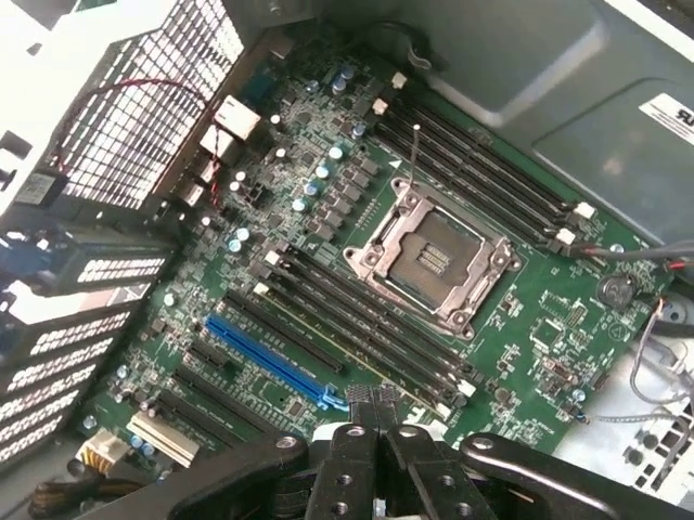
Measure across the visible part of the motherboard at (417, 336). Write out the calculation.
True span ≈ 29.0 cm
Endpoints: (187, 224), (581, 416)
Span in the image = √((581 - 187)² + (416 - 224)²) = 438 px
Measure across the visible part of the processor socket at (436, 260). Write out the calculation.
True span ≈ 8.4 cm
Endpoints: (380, 223), (486, 294)
Span in the image = √((486 - 380)² + (294 - 223)²) = 128 px
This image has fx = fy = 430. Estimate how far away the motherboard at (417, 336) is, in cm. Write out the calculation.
Depth = focal length · true span / span in the image = 430 · 29.0 / 438 = 28.5 cm
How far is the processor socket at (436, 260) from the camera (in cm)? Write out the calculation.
Depth = focal length · true span / span in the image = 430 · 8.4 / 128 = 28.2 cm
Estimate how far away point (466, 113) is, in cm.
28.7
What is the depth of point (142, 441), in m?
0.282
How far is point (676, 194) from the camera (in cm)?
22.6
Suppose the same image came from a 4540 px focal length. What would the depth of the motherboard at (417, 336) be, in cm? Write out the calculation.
Depth = focal length · true span / span in the image = 4540 · 29.0 / 438 = 300.6 cm
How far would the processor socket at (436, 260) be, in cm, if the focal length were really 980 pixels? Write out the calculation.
Depth = focal length · true span / span in the image = 980 · 8.4 / 128 = 64.3 cm
